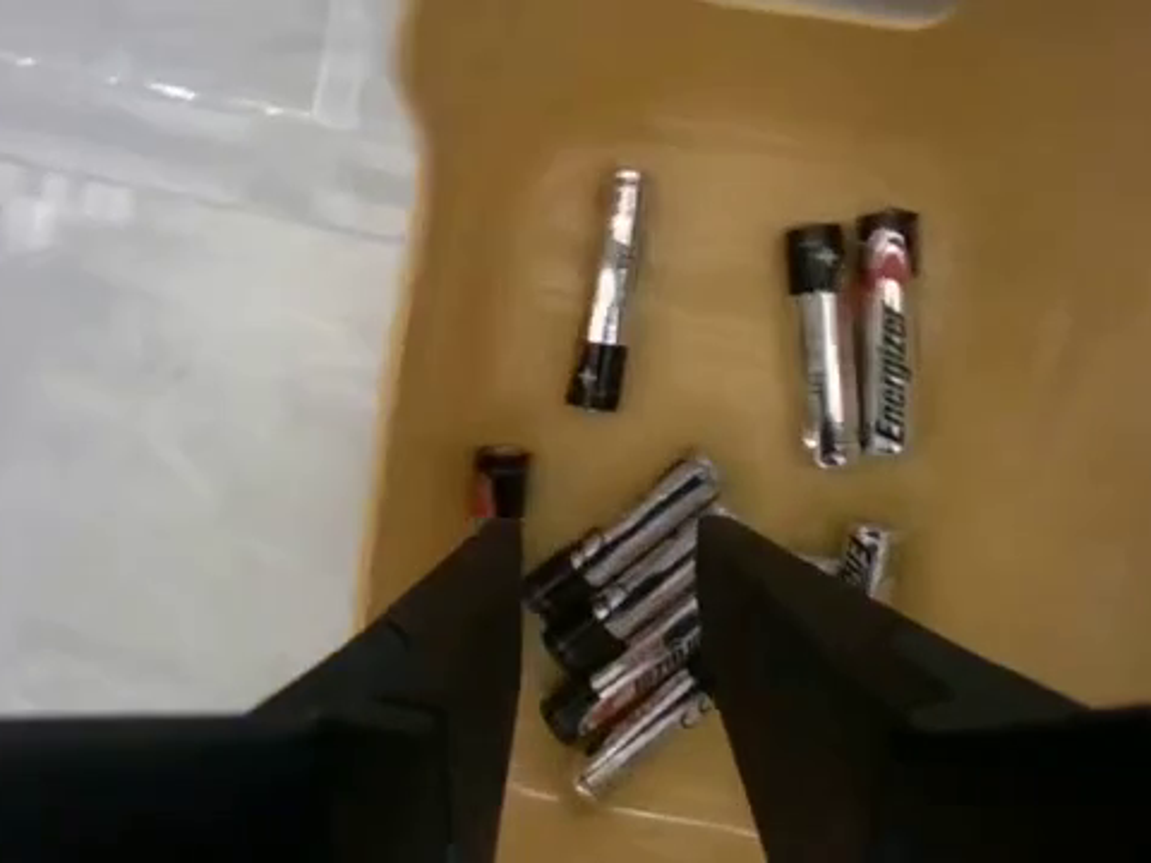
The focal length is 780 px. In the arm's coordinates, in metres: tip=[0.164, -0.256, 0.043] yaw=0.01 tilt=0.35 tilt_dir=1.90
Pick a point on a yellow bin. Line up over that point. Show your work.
Yellow bin: at (1068, 602)
Where the gripper would land: (614, 519)
Offset right in the picture ≈ 0.068 m
Offset up in the picture ≈ -0.007 m
Picture right, in the arm's axes = (cos(yaw), sin(yaw)) = (cos(0.01), sin(0.01)) = (1.000, 0.010)
Picture up, in the arm's axes = (-sin(yaw), cos(yaw)) = (-0.010, 1.000)
Move = offset right × picture right + offset up × picture up = 0.068 × (1.000, 0.010) + (-0.007) × (-0.010, 1.000) = (0.068, -0.006) m
Target = tip + move = (0.164, -0.256) + (0.068, -0.006) = (0.232, -0.262) m
Distance to move = √(0.068² + (-0.006)²) = 0.068 m
Already lined up (within 0.02 m)? 0.068 ≥ 0.02, so no
